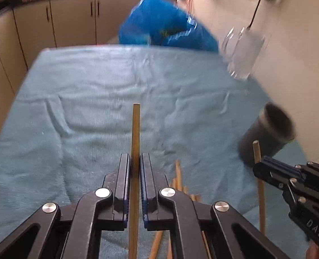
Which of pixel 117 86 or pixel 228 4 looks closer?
pixel 117 86

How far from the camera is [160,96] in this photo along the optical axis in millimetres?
372

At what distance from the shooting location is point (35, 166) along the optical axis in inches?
8.58

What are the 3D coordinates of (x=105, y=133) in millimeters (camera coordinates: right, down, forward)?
(-92, 8, 287)

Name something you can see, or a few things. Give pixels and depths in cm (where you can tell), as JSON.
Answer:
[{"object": "long wooden chopstick", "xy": [135, 128]}, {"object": "blue towel", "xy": [86, 100], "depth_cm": 32.3}, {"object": "blue plastic bag", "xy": [165, 27], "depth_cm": 71.5}, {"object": "glass mug", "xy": [241, 58]}, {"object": "tiled wall", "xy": [306, 66]}]

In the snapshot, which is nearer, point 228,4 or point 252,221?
point 252,221

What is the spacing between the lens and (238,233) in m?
0.060

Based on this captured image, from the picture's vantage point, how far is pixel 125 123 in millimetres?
310

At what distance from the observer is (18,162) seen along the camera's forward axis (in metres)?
0.211

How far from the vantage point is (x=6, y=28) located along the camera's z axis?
0.742 meters

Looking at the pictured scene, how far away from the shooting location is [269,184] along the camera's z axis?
0.284 meters

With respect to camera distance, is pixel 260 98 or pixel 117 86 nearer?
pixel 117 86

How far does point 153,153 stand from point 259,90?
42.5 cm

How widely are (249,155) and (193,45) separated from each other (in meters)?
0.476

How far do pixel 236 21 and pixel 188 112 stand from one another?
2.179 ft

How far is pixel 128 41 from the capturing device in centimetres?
62.9

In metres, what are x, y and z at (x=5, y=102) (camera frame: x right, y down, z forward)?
(-1.158, -0.181, 0.917)

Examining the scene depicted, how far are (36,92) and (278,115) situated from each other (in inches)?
19.85
